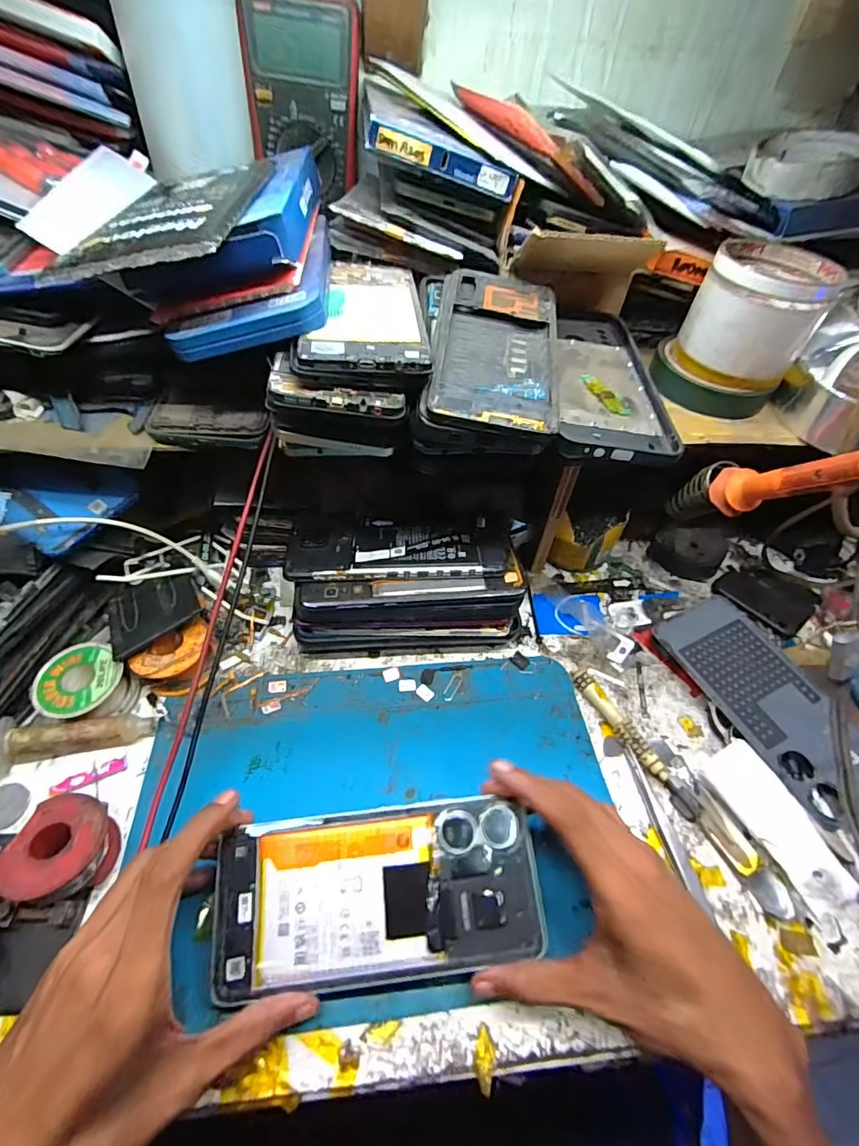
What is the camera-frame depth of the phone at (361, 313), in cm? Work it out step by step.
Edge pixels: (291, 352), (430, 352)
Actual span parallel to the image plane: about 8.6 cm
Apparent span = 430 - 291 = 139 px
Focal length: about 490 px
Depth = focal length * actual span / apparent span = 490 * 8.6 / 139 = 30.3 cm
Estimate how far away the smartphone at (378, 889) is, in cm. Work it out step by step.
Edge pixels: (211, 927), (539, 882)
Actual span parallel to the image plane: about 17.4 cm
Apparent span = sqrt((539 - 211)^2 + (927 - 882)^2) = 331 px
Depth = focal length * actual span / apparent span = 490 * 17.4 / 331 = 25.8 cm
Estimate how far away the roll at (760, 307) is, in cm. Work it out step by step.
Edge pixels: (792, 246), (723, 387)
Actual span parallel to the image plane: about 11.4 cm
Apparent span = sqrt((792 - 723)^2 + (387 - 246)^2) = 157 px
Depth = focal length * actual span / apparent span = 490 * 11.4 / 157 = 35.6 cm
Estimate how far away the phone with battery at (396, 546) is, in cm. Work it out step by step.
Edge pixels: (286, 552), (511, 552)
Actual span parallel to the image plane: about 16.6 cm
Apparent span = 511 - 286 = 225 px
Depth = focal length * actual span / apparent span = 490 * 16.6 / 225 = 36.2 cm
